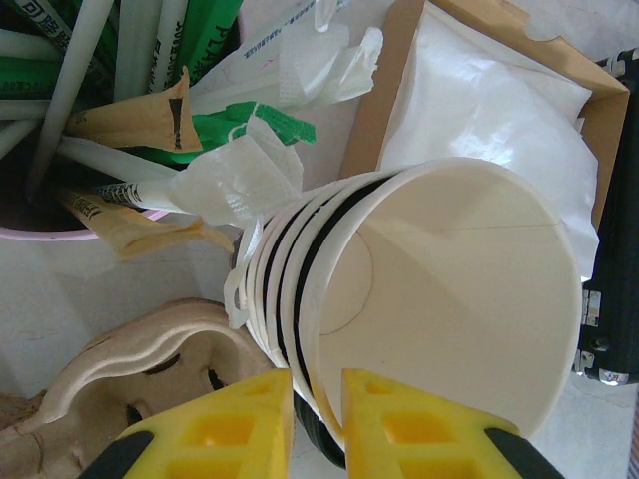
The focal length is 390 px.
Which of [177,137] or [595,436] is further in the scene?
[595,436]

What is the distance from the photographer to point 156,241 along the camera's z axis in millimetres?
75

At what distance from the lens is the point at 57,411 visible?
0.172 meters

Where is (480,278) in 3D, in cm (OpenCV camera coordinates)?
(6.0, 1.4, 14.1)

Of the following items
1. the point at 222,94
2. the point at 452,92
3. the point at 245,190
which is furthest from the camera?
the point at 452,92

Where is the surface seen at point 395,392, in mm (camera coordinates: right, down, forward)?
(16, 29, 76)

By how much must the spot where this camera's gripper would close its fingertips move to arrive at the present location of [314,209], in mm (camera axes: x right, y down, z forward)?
(-1, -45, 24)

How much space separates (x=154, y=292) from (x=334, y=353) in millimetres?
139

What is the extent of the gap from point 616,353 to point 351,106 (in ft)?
1.011

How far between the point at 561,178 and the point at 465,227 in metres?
0.237

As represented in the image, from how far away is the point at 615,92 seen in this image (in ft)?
1.101

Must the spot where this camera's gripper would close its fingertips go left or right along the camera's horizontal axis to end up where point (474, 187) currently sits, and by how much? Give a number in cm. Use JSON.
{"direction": "right", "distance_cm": 4.8}

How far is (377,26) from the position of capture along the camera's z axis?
1.006ft

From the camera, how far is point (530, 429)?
113mm

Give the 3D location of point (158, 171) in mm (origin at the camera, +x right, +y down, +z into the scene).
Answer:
(-39, -18, 99)

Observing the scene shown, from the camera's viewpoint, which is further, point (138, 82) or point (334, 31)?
point (138, 82)

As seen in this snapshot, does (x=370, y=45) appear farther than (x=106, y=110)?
No

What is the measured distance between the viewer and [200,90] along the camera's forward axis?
4.88 inches

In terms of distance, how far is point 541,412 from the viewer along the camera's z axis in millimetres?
114

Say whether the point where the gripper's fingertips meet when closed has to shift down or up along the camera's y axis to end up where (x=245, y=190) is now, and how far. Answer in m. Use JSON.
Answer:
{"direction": "up", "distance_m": 0.045}

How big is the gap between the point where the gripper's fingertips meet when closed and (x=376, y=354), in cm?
8.5

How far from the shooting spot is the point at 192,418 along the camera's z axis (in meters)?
0.068

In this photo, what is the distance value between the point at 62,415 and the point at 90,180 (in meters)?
0.107

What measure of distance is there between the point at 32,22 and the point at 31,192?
0.249ft

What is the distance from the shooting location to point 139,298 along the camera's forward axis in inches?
10.03

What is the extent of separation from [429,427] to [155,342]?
14.9 cm

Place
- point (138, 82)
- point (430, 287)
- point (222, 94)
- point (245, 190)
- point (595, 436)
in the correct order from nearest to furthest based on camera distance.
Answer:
point (245, 190) → point (222, 94) → point (138, 82) → point (430, 287) → point (595, 436)
